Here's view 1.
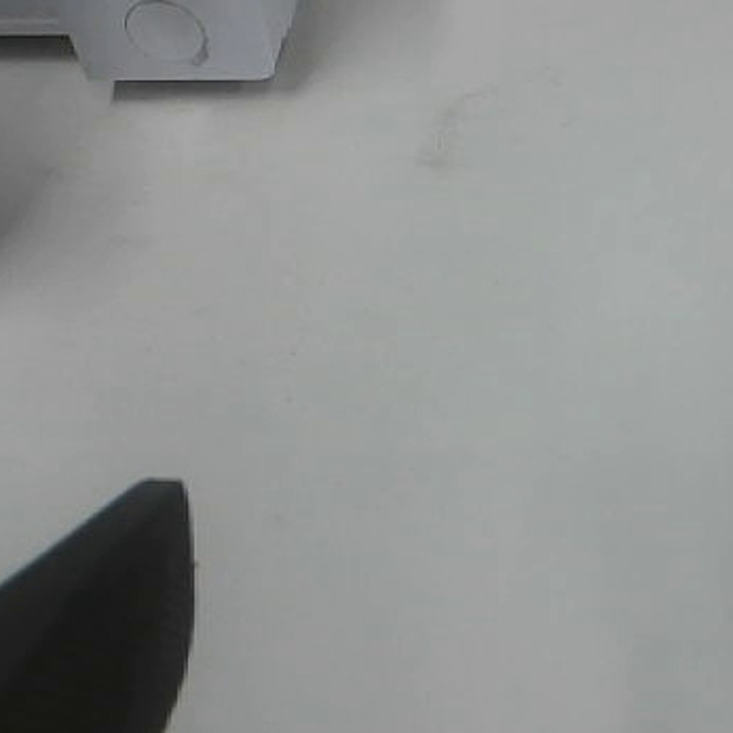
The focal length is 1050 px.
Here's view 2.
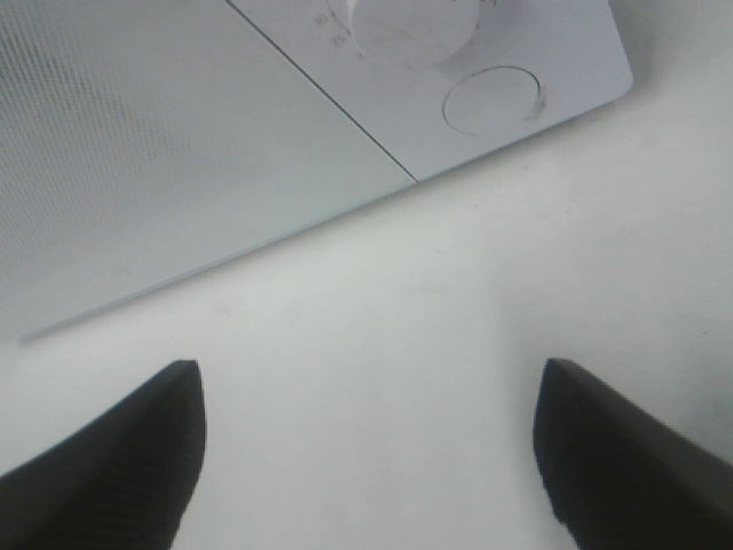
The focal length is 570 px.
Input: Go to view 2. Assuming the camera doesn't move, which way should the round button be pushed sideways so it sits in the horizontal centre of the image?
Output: Left
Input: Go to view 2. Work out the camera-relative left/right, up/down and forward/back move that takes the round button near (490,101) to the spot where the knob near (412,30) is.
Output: Left by 3.3 cm, up by 0.6 cm, back by 5.0 cm
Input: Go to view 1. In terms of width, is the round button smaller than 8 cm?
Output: Yes
